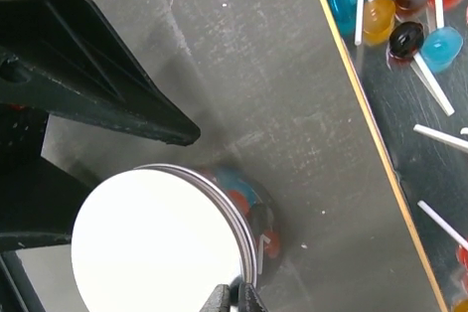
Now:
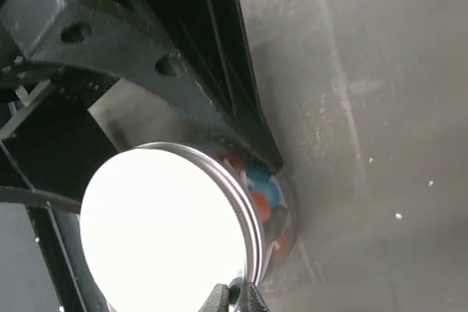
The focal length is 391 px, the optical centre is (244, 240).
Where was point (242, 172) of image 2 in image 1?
moved
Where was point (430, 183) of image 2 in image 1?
[323, 212]
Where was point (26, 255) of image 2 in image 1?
out of view
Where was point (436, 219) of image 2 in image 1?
[336, 243]
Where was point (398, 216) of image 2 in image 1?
[304, 246]
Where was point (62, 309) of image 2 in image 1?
out of view
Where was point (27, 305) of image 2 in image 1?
out of view
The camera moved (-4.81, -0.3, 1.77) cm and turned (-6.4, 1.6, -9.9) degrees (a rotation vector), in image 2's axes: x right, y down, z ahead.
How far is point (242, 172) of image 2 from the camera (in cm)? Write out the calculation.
Match in image 1: it moved, so can't triangulate
Depth ≈ 16.7 cm
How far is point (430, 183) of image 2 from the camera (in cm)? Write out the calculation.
Match in image 1: (323, 212)
Lens distortion: small
Corrected for the turn = (323, 212) rotated by (6.4, -1.6, 9.9) degrees = (320, 181)
Disparity in x = 320 - 430 = -110 px
Pixels from centre = 320 - 244 = 76 px
Depth = (focal length * move right - pixels from centre * move ahead) / disparity = (391 * (-4.81) - 76 * 1.77) / (-110) = (-1880.71 - 134.52) / (-110) = -2015.23 / (-110) = 18.3 cm
